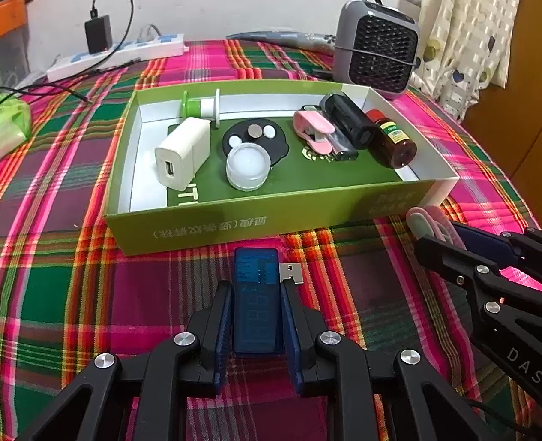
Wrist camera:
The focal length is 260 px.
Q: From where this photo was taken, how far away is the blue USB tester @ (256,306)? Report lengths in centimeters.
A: 11.3 cm.
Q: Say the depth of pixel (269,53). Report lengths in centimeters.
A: 39.2 cm.
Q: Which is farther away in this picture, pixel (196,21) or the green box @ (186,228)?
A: Pixel (196,21).
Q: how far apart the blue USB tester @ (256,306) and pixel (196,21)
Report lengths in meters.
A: 0.626 m.
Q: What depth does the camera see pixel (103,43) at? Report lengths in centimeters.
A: 29.9 cm.
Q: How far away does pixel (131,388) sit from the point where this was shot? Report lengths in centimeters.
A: 6.0 cm.
